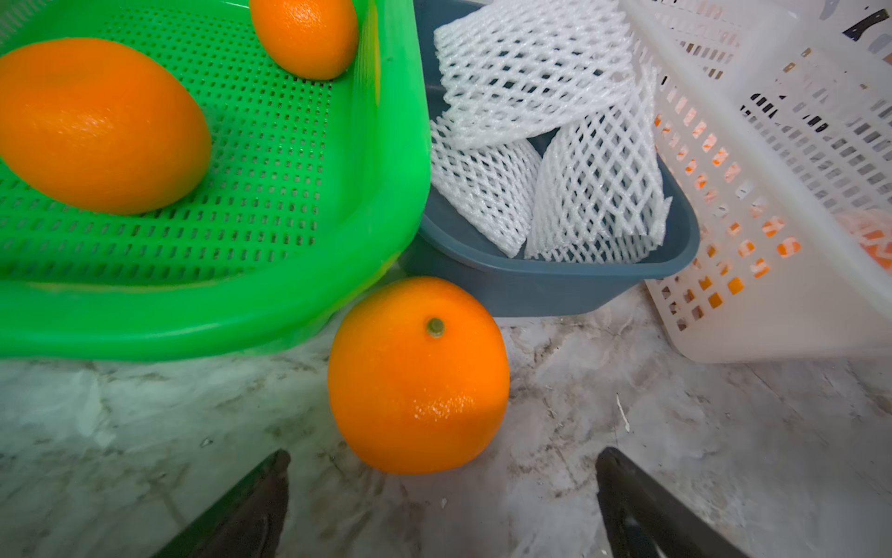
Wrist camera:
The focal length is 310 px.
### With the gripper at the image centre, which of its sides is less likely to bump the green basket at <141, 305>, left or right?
right

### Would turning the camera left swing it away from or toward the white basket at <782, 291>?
away from

